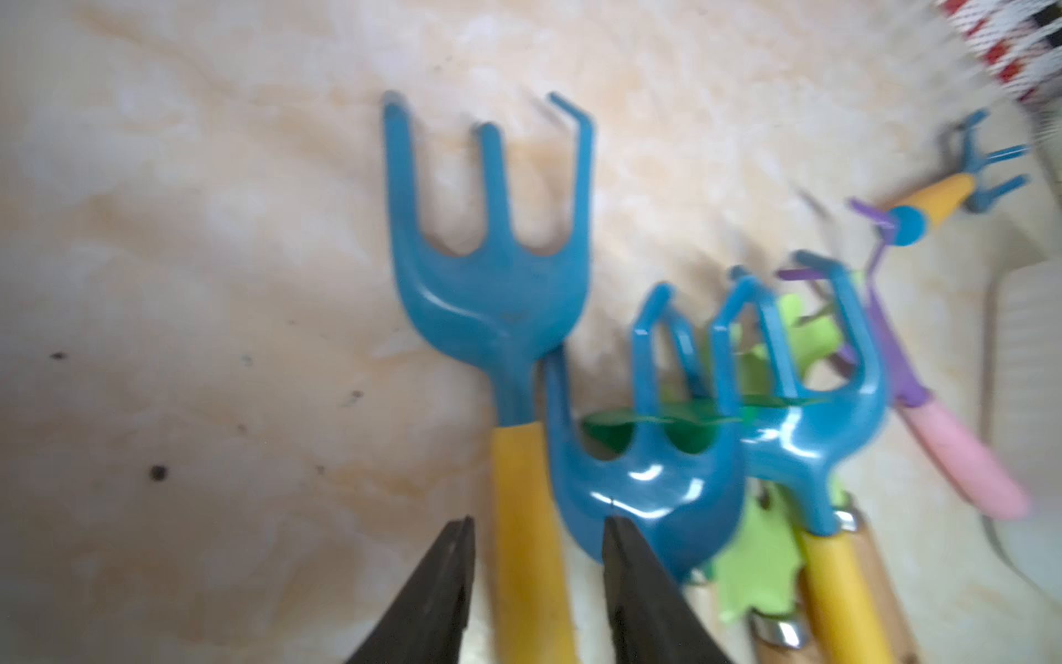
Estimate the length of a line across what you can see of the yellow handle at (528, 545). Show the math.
True size: about 2.1 cm
Edge pixels: (494, 550), (560, 542)
Apparent size = sqrt((560 - 494)^2 + (550 - 542)^2) = 66 px
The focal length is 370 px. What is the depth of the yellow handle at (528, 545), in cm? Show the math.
Distance from the camera = focal length * true size / apparent size = 370 * 2.1 / 66 = 11.8 cm
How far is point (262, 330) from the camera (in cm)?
11.4
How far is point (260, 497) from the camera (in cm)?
10.7
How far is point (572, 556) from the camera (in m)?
0.139
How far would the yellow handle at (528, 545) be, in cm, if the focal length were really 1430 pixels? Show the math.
Distance from the camera = focal length * true size / apparent size = 1430 * 2.1 / 66 = 45.5 cm
